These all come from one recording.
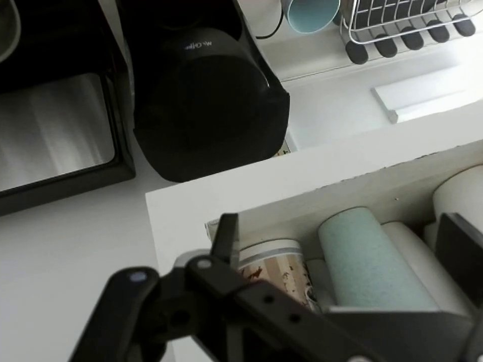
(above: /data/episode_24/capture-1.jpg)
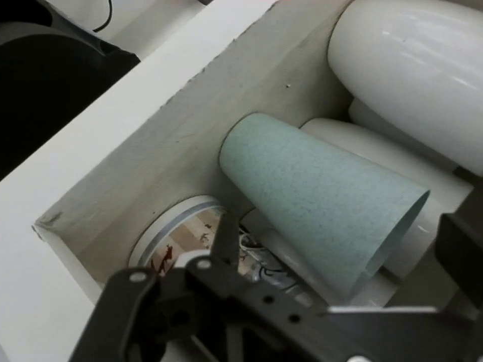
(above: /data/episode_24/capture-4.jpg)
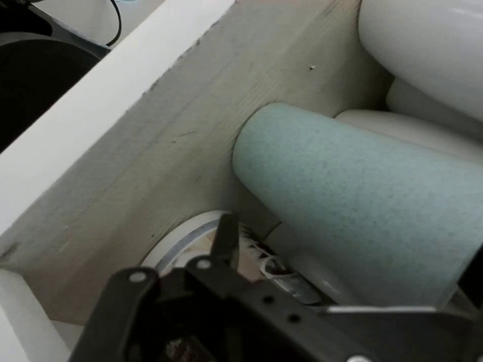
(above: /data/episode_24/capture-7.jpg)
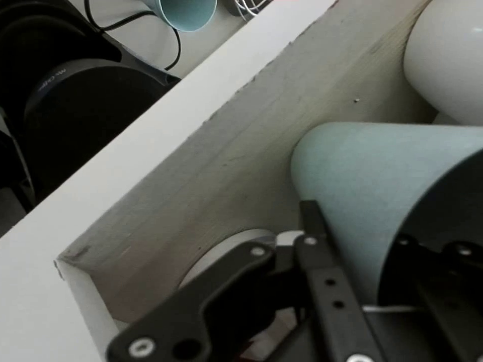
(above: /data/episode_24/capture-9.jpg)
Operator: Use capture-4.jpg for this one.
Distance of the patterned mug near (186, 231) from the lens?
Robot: I'd say 250 mm.
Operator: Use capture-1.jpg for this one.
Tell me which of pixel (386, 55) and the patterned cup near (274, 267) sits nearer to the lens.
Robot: Going with the patterned cup near (274, 267).
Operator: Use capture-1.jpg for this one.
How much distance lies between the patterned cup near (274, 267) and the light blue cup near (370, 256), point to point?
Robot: Straight line: 82 mm.
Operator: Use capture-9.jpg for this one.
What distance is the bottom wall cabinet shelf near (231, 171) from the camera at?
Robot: About 200 mm from the camera.
